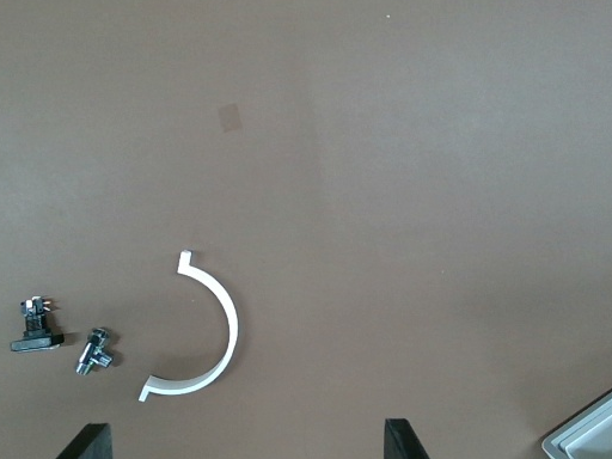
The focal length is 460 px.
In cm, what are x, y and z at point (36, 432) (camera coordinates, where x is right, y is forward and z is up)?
(-34.8, 56.0, -26.1)

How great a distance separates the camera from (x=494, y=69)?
21.80 inches

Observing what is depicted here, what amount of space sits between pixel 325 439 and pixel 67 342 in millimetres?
348

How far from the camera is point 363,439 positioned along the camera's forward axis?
57.8 cm

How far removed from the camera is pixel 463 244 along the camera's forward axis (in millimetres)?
566

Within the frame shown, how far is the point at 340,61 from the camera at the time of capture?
545 millimetres

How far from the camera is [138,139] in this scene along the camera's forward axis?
54.1cm

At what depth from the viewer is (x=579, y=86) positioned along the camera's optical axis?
1.833 ft

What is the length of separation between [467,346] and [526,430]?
13.8 centimetres

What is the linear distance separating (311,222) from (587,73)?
0.360 meters

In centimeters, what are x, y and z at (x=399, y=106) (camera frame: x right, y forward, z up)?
(10.8, 55.2, 14.1)

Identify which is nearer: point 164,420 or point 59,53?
point 59,53

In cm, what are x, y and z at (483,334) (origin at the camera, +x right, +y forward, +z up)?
(21.8, 57.5, -12.9)

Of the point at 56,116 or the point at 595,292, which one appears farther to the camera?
the point at 595,292

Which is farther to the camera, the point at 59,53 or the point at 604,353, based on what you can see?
the point at 604,353

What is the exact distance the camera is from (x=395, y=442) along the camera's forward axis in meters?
0.132

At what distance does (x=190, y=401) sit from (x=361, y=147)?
1.233ft

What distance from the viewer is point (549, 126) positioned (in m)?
0.561

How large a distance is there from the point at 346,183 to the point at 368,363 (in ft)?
0.734

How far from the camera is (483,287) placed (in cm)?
57.1

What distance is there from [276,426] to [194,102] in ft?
1.342
